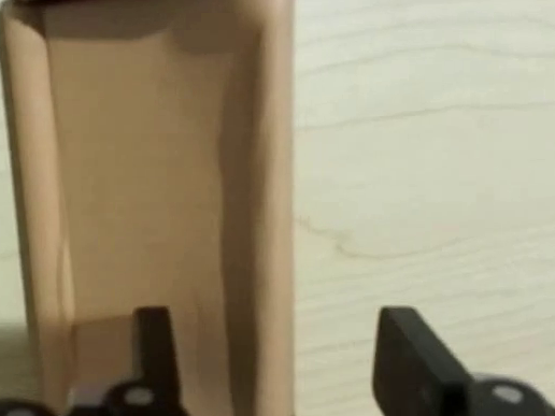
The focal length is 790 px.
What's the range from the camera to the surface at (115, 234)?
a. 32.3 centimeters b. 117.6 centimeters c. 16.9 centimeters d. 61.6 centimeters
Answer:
c.
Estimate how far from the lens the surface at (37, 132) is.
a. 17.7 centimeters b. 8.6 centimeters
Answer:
a.
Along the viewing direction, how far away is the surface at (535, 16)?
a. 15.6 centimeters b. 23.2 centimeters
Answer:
b.
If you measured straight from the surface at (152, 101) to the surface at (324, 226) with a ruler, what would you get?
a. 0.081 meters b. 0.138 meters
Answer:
a.
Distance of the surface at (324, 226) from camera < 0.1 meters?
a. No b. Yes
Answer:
a.
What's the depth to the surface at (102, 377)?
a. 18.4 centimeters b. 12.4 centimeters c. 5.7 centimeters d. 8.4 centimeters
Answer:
a.
